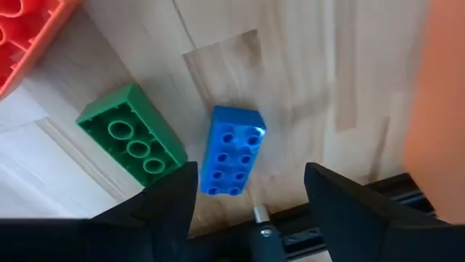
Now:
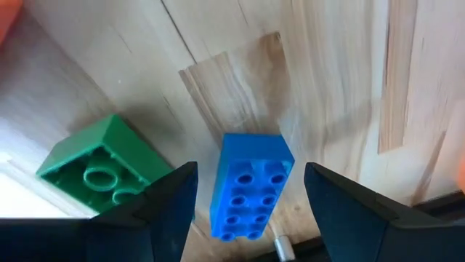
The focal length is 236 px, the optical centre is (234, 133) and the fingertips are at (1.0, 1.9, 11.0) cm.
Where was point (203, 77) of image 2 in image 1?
[200, 60]
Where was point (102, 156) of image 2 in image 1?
[124, 111]
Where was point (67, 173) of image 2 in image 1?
[97, 123]
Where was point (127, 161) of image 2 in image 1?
[142, 118]
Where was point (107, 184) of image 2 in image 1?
[125, 135]
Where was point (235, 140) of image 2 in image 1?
[222, 112]
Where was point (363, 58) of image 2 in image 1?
[319, 54]
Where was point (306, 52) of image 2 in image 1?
[277, 47]
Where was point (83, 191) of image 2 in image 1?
[106, 140]
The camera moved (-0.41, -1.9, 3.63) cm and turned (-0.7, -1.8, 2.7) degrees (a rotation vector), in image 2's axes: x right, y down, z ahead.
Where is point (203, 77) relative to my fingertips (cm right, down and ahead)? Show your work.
In image 1: (200, 60)
Lens distortion: small
Without the rotation = (200, 60) rotated by (0.7, 1.8, -2.7) degrees = (204, 59)
Parallax in y = 59 - 77 = -18 px
Pixels from centre = 59 - 133 = -74 px
Depth = (focal length * move down - pixels from centre * move ahead) / parallax = (236 * (-1.9) - (-74) * 3.63) / (-18) = (-448.4 - (-268.62)) / (-18) = -179.78 / (-18) = 10.0 cm
Right of the camera = (x - centre x) * depth / focal length = (203 - 234) * 10.0 / 236 = -1.3 cm
Down from the camera = (y - centre y) * depth / focal length = (77 - 133) * 10.0 / 236 = -2.4 cm
From the fingertips = (right, down, depth) - fingertips = (-1.3, -2.4, 10.0) - (1.0, 1.9, 11.0) = (-2.3, -4.3, -1.0) cm
Between the fingers? no
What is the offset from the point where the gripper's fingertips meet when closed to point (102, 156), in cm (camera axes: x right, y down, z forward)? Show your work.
In image 1: (124, 111)
Lens distortion: small
Without the rotation = (124, 111) rotated by (0.7, 1.8, -2.7) degrees = (132, 113)
Parallax in y = 113 - 156 = -43 px
Pixels from centre = 113 - 133 = -20 px
Depth = (focal length * move down - pixels from centre * move ahead) / parallax = (236 * (-1.9) - (-20) * 3.63) / (-43) = (-448.4 - (-72.6)) / (-43) = -375.8 / (-43) = 8.7 cm
Right of the camera = (x - centre x) * depth / focal length = (102 - 234) * 8.7 / 236 = -4.9 cm
Down from the camera = (y - centre y) * depth / focal length = (156 - 133) * 8.7 / 236 = 0.8 cm
From the fingertips = (right, down, depth) - fingertips = (-4.9, 0.8, 8.7) - (1.0, 1.9, 11.0) = (-5.9, -1.1, -2.3) cm
Between the fingers? no
